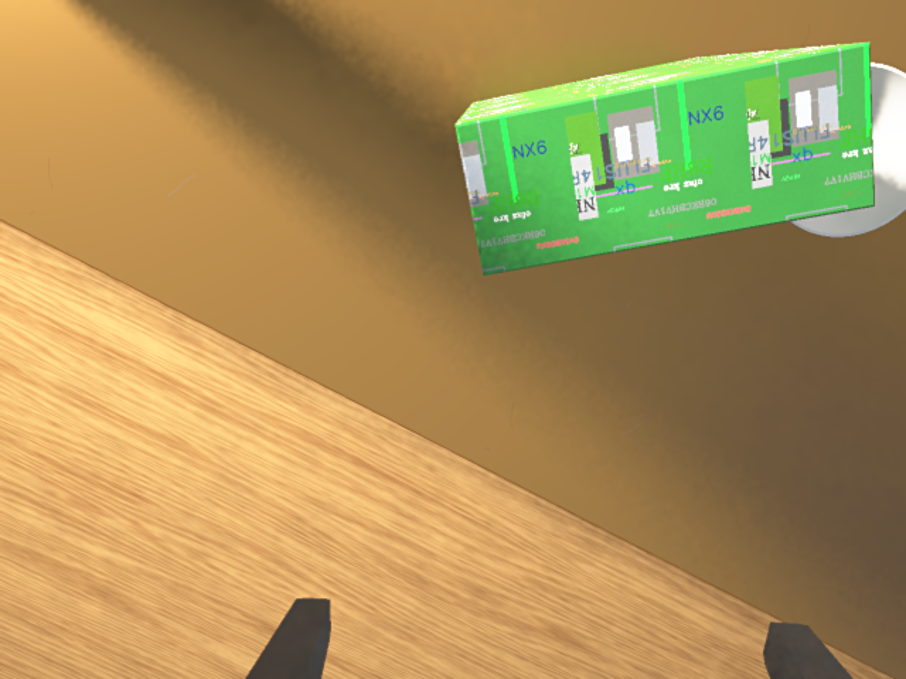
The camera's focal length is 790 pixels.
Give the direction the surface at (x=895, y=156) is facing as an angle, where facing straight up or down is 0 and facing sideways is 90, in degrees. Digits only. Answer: 58
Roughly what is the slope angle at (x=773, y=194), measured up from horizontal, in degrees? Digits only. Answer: 0
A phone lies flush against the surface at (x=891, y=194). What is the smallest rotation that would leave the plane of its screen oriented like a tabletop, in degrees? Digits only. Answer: 61
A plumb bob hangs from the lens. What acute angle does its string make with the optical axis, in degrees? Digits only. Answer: 19
